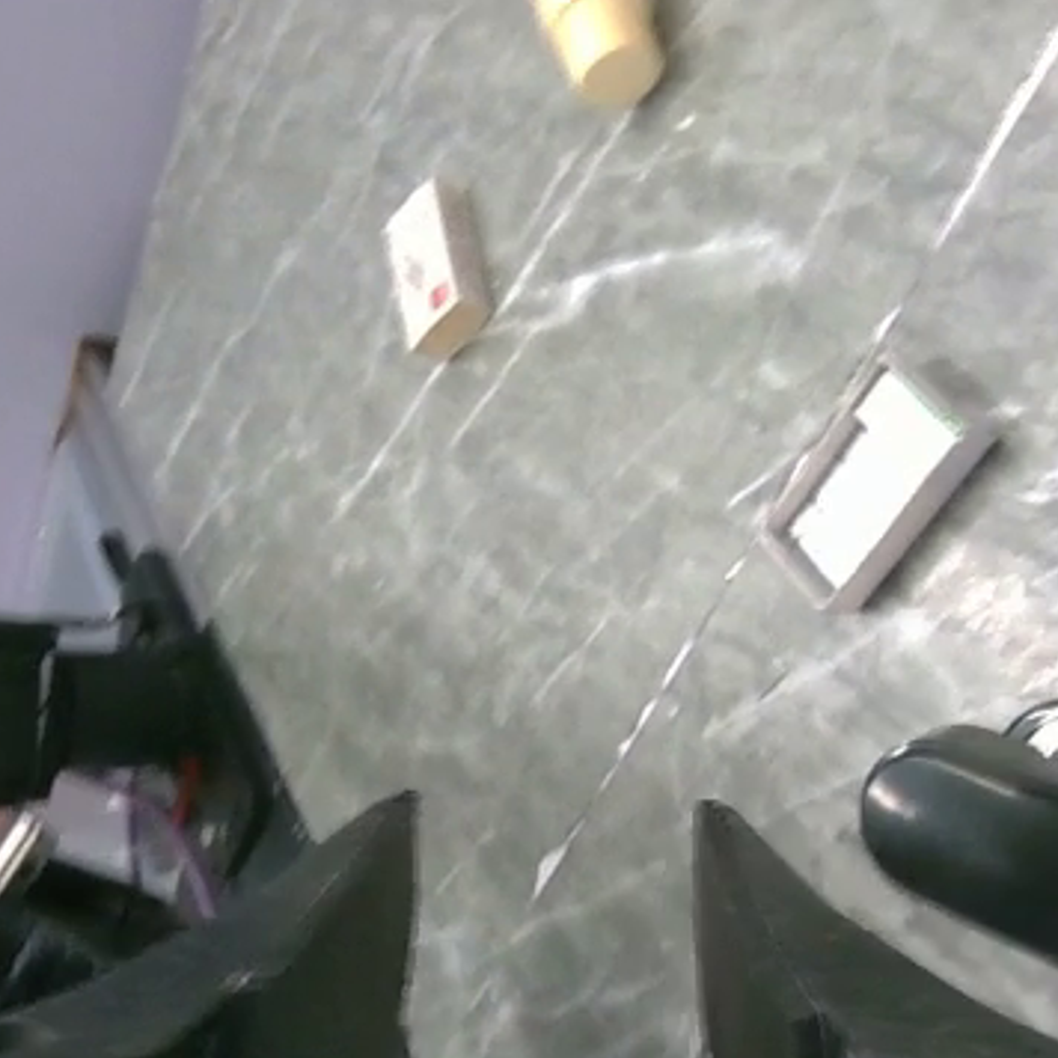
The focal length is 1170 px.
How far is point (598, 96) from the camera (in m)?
0.338
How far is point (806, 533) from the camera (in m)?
0.292
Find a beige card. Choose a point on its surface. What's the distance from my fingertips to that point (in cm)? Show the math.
Where the fingertips would meet: pixel (550, 831), depth ≈ 14.9 cm
Beige card: pixel (432, 268), depth ≈ 40.5 cm
Ahead = object depth − fingertip depth = 40.5 − 14.9 = 25.6 cm
Right of the fingertips ≈ -5.0 cm
Down from the fingertips ≈ -16.3 cm
Straight-line distance = √(ahead² + right² + down²) = √(25.6² + (-5.0)² + (-16.3)²) = 30.8 cm
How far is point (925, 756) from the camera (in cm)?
19.2
